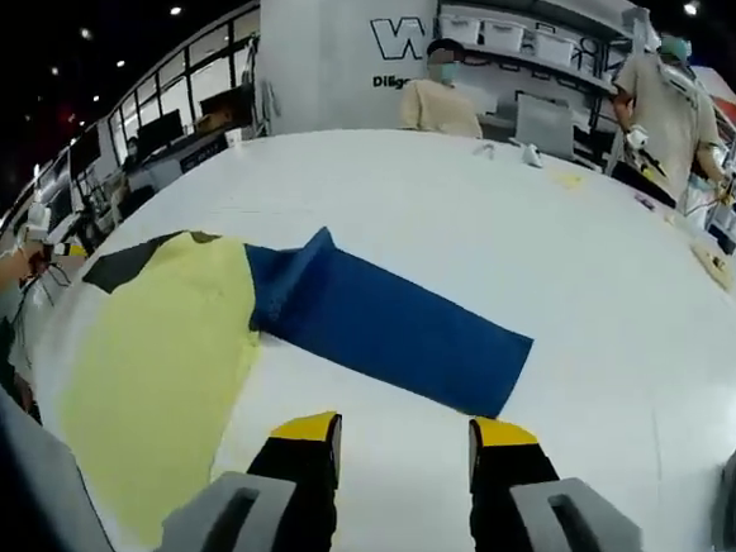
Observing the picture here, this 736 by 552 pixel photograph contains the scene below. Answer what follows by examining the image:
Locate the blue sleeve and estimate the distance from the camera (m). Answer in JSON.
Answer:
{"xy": [383, 322], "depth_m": 0.232}

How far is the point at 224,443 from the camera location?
0.520 ft

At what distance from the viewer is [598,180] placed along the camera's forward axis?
0.558 metres

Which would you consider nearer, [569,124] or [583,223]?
[583,223]

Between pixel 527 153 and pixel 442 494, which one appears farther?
pixel 527 153

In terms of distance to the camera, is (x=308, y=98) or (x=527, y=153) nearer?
(x=527, y=153)

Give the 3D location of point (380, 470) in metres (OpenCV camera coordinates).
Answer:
(0.005, 0.129, 0.144)

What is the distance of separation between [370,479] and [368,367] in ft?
0.286

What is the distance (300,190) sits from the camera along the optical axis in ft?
1.560

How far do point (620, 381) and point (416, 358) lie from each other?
0.688 feet

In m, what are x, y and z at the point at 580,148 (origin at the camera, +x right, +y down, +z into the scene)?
(1.452, -0.954, 1.283)

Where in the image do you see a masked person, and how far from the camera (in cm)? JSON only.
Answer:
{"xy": [440, 96], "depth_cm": 116.8}

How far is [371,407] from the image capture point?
0.180 meters

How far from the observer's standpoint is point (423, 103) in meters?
1.174

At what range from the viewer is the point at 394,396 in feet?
0.605

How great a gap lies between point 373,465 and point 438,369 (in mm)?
90

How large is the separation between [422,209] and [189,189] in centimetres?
67.0

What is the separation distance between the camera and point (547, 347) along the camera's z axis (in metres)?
0.199

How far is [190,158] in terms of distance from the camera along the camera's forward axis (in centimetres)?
178.3
